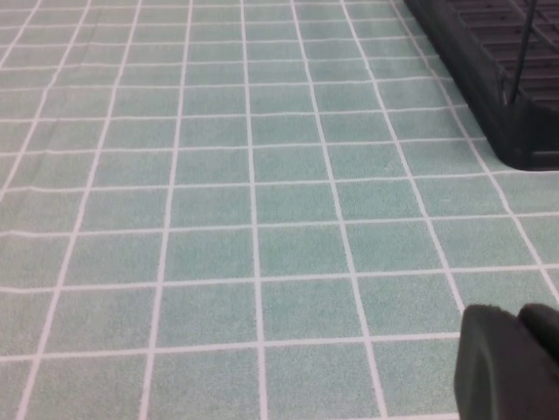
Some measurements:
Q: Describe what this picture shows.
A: A pale green tiled surface with whitish grid lines, with part of a black rack-like or tray-like object at the top right and dark gripper fingers at the bottom right.
Q: Is the point at [17, 135] or the point at [432, 380] the nearer one?
A: the point at [432, 380]
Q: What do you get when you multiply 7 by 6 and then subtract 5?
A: Thirty-seven
Q: In this picture, how far from the camera is the tiled table at [219, 227]? Say it as you would aloud.
A: thirty-four centimetres
Q: depth from camera for the point at [260, 12]
Say it as you would aloud.
A: sixty centimetres
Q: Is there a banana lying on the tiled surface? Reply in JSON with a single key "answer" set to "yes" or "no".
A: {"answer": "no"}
